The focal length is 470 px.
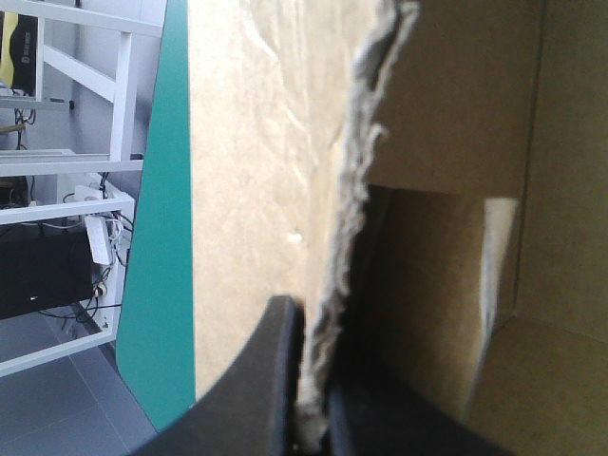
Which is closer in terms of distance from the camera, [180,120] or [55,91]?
[180,120]

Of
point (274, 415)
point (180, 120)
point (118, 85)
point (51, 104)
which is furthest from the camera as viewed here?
point (51, 104)

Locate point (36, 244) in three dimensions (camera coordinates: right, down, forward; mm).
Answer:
(-1369, 208, 2465)

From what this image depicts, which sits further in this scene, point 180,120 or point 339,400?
point 180,120

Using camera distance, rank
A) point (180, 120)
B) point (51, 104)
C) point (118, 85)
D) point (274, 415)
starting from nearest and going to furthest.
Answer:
point (274, 415)
point (180, 120)
point (118, 85)
point (51, 104)

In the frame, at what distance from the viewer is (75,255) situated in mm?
2627

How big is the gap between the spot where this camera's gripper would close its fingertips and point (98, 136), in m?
3.024

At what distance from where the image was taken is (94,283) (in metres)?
2.794

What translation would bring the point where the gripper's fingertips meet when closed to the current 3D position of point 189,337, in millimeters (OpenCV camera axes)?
(-120, 111, 385)

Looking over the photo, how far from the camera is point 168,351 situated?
1.774 feet

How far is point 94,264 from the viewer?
273.0 cm

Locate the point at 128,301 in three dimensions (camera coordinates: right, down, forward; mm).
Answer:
(-221, 125, 609)

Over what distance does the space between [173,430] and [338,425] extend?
23mm

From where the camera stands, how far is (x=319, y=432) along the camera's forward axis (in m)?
0.083

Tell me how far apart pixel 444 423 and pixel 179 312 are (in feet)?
1.589

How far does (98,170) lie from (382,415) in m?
2.578

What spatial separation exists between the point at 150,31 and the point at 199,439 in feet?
8.021

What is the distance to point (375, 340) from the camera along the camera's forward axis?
0.146 metres

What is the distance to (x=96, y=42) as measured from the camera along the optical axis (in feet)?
8.780

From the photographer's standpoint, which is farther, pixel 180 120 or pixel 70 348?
pixel 70 348

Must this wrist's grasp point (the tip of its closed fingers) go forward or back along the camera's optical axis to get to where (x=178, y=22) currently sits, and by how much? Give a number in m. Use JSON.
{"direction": "forward", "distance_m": 0.341}

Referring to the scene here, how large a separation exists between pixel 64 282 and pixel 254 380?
9.632 feet

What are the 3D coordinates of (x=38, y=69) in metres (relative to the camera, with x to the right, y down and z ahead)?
(-1.745, -0.901, 3.166)

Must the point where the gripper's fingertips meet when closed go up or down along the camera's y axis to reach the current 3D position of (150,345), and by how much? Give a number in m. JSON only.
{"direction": "down", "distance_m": 0.139}

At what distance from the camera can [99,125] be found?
9.271ft

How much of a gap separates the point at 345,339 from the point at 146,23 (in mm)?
2429

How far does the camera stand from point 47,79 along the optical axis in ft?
10.906
